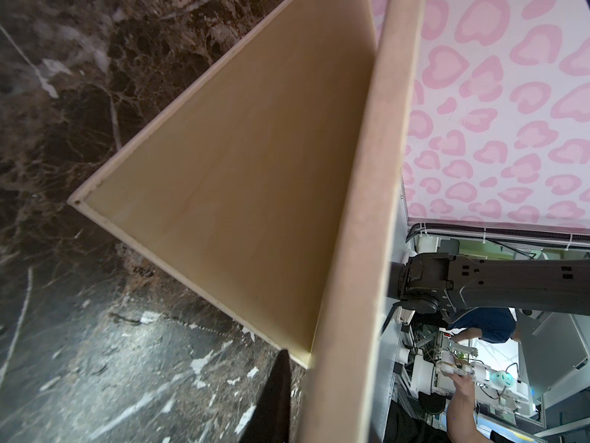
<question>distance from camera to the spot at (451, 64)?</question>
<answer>17.4 inches</answer>
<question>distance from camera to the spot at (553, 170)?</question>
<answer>19.8 inches</answer>
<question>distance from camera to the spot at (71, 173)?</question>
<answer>4.7 inches</answer>
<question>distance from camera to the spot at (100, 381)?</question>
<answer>5.3 inches</answer>
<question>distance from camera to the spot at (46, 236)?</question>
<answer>4.5 inches</answer>
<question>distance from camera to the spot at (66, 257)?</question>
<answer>4.7 inches</answer>
